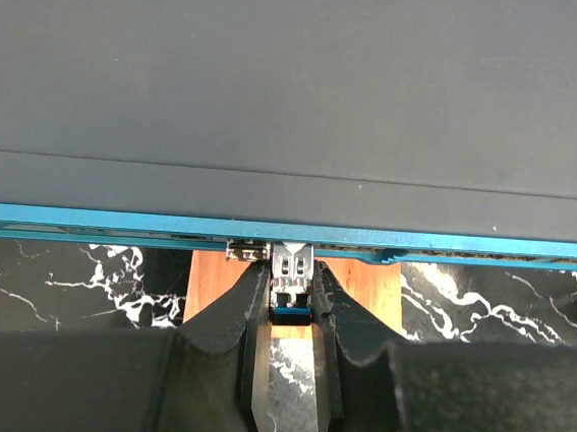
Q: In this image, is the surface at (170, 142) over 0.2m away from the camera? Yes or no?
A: no
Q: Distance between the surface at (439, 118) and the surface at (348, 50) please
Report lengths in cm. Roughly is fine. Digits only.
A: 4
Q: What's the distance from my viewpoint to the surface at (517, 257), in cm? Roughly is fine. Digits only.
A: 16
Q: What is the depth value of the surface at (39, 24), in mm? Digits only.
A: 127
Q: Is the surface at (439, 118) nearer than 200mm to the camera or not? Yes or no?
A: yes
